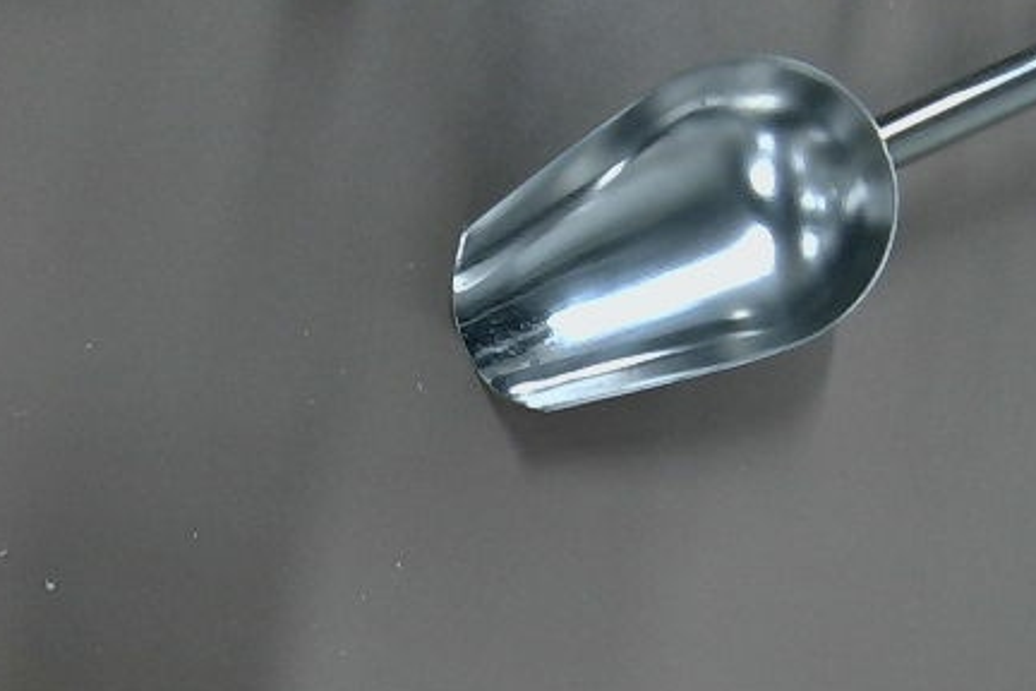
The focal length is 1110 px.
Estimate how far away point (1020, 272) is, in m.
0.40
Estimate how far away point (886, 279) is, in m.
0.40
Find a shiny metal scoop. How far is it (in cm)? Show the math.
Pixel: (715, 226)
Opposite edges: (765, 57), (849, 308)
Size in pixels = √((849 - 765)² + (308 - 57)²) = 265 px
True size ≈ 8.7 cm
Distance from the camera = focal length × true size / size in pixels = 1110 × 8.7 / 265 = 36.4 cm
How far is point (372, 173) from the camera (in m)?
0.39
